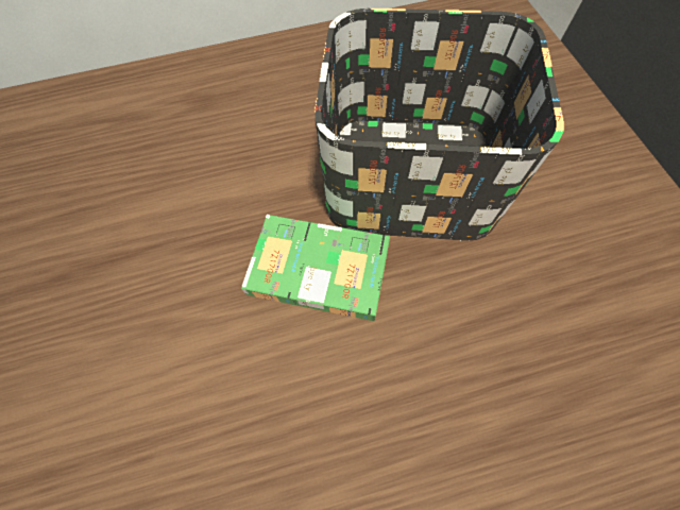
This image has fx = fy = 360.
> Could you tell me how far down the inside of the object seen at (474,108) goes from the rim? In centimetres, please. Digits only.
11.7
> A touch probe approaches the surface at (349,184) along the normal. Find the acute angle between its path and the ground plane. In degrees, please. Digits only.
0
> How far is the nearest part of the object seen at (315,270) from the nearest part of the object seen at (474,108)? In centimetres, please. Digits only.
0.7
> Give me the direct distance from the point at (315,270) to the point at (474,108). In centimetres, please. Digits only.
23.5
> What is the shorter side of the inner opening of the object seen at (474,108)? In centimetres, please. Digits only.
13.4
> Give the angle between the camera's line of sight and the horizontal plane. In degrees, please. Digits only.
66
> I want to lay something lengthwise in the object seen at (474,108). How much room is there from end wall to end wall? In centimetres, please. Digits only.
15.7
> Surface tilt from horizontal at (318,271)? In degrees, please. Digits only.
0
